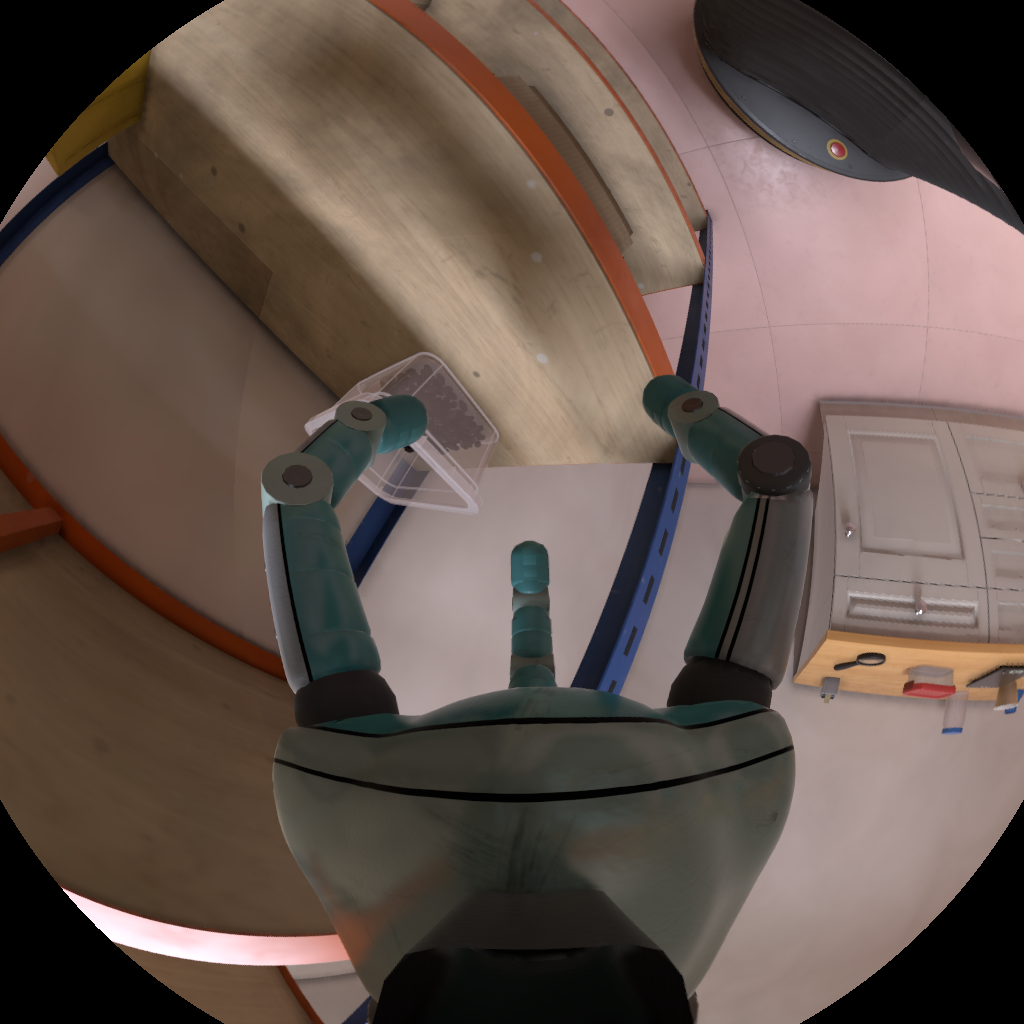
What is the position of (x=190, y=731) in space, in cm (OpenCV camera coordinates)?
(-27.1, 18.5, 16.7)

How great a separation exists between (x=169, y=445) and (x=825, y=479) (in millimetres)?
1612

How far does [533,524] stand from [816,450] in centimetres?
127.4

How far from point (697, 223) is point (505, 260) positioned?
87.0 centimetres

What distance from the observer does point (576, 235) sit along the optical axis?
161 millimetres

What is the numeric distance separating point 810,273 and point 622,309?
3.433 ft

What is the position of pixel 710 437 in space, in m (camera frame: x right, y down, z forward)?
(0.050, -0.019, 0.079)

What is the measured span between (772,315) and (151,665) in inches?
60.23

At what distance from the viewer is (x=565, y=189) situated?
0.144 meters

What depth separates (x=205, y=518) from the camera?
350 mm

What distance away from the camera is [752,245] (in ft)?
2.090

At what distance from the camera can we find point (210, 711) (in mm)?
217

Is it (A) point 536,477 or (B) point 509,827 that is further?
(A) point 536,477

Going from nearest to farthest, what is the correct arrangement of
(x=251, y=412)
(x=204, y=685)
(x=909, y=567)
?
1. (x=204, y=685)
2. (x=251, y=412)
3. (x=909, y=567)

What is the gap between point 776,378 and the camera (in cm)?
95.6

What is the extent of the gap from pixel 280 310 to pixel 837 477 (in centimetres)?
128.2

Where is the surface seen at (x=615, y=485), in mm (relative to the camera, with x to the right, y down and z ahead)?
(339, -87, 1124)

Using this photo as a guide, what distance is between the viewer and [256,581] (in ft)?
1.336

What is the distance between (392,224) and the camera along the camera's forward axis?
0.192 meters

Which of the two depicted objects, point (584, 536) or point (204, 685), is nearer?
point (204, 685)

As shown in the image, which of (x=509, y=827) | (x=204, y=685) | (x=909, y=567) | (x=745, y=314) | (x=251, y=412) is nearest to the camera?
(x=509, y=827)

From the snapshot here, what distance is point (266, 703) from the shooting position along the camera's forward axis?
0.319 m

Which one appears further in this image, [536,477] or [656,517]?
[536,477]
